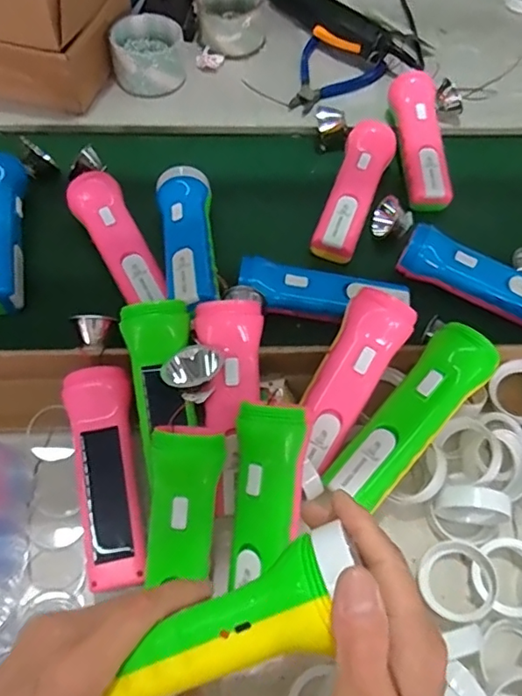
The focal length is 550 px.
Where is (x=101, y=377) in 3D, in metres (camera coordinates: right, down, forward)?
(-0.123, 0.023, 0.426)

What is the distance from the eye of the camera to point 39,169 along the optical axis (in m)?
0.585

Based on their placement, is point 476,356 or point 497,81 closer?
point 476,356

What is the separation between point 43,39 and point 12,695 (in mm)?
580

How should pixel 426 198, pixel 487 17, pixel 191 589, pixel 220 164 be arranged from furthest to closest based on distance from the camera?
1. pixel 487 17
2. pixel 220 164
3. pixel 426 198
4. pixel 191 589

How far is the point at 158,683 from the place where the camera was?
0.256 meters

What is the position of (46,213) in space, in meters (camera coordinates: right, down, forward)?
(-0.237, -0.149, 0.613)

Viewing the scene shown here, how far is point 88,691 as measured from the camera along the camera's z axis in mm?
245

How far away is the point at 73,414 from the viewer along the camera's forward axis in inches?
16.51

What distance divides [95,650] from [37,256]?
46.6cm

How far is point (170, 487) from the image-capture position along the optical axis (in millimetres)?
363

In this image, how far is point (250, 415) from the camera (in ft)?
1.229

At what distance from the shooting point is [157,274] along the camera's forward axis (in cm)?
52.1

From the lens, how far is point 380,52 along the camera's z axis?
67.8cm

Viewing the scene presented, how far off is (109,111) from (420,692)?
0.628 meters

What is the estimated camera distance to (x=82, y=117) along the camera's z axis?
24.55 inches

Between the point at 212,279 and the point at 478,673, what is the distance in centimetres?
35.9

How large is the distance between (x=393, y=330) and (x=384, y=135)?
27.5 centimetres

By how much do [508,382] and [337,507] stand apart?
282 millimetres

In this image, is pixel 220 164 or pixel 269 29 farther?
pixel 269 29

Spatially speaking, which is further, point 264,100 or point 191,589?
point 264,100

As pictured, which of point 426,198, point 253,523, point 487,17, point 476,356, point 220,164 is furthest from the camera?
point 487,17

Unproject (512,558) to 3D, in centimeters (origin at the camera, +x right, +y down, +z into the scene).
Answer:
(19.2, 16.1, 42.2)
